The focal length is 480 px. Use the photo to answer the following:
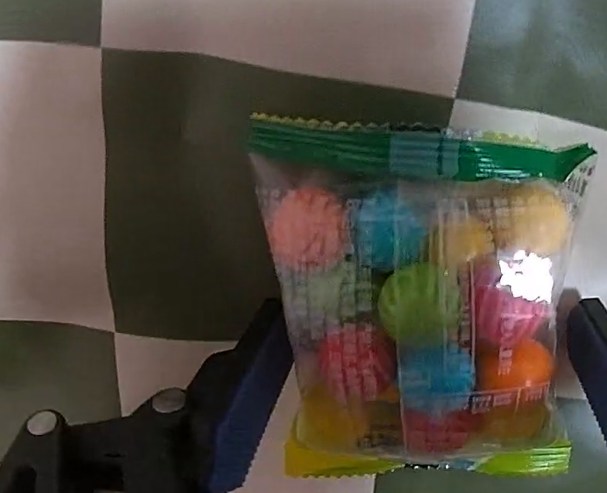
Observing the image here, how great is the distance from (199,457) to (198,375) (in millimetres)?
20

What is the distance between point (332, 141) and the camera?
8.7cm

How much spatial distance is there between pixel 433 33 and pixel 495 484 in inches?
5.20

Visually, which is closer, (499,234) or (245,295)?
(499,234)

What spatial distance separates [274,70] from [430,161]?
0.038 meters

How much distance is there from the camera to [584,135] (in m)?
0.092

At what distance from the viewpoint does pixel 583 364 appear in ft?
0.315

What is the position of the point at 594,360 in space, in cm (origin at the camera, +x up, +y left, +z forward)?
(-2.7, -6.1, 8.8)

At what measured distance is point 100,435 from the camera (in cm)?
8.3

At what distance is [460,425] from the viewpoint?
0.092 meters

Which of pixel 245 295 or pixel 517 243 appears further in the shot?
pixel 245 295

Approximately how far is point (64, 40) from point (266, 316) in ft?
0.261

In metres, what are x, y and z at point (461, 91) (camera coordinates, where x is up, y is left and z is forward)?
(0.033, -0.033, 0.092)

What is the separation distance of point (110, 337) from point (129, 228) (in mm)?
33

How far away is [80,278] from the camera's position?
11.5 cm

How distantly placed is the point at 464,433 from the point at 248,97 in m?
0.084

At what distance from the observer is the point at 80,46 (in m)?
0.096

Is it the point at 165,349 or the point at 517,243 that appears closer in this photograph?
the point at 517,243

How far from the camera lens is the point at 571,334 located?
10.4 centimetres

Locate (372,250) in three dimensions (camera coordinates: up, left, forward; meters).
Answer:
(-0.001, -0.013, 0.087)

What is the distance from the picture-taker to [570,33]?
0.085 meters
